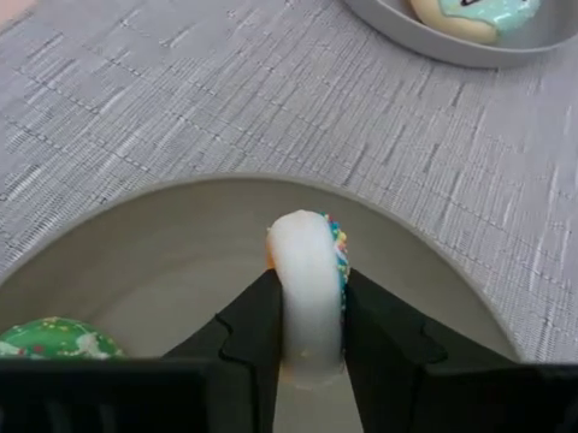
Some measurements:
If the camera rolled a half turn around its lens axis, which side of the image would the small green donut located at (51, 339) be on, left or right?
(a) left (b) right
(b)
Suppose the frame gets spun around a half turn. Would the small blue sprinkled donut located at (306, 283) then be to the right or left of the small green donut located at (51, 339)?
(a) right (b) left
(b)
